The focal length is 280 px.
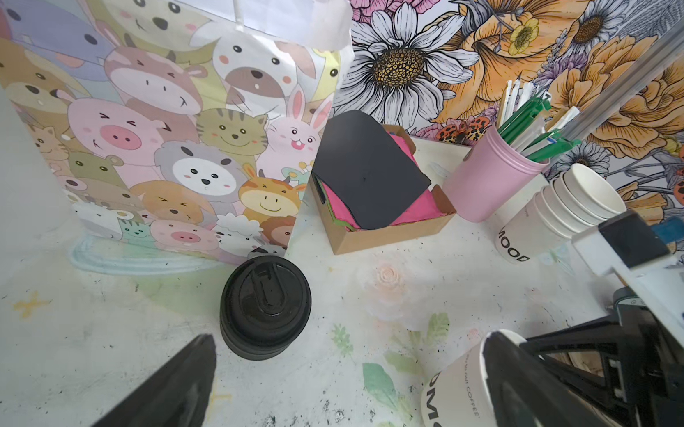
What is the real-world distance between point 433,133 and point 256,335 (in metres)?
0.61

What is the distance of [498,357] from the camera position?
0.293ft

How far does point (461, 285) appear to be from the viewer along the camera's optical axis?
427 millimetres

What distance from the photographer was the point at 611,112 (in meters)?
0.66

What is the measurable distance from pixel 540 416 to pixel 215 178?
0.24m

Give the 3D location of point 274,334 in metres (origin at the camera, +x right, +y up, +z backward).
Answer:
(-0.061, -0.102, -0.261)

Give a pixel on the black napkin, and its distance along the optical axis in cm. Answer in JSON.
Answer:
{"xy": [367, 174], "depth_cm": 42.8}

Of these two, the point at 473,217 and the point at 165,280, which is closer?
the point at 165,280

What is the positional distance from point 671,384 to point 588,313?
1.244 ft

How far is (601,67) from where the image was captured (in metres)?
0.60

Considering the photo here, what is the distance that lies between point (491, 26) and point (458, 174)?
0.27 metres

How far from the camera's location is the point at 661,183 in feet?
1.95

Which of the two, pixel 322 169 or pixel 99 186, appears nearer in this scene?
pixel 99 186

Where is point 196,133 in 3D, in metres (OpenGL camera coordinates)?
(-0.107, 0.055, -0.204)

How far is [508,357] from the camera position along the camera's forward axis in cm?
8.4

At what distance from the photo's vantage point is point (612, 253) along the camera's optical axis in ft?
0.65

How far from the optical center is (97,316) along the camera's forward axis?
0.907ft

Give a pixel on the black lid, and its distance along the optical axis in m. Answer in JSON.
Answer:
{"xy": [265, 305], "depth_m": 0.268}

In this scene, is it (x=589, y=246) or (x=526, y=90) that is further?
(x=526, y=90)
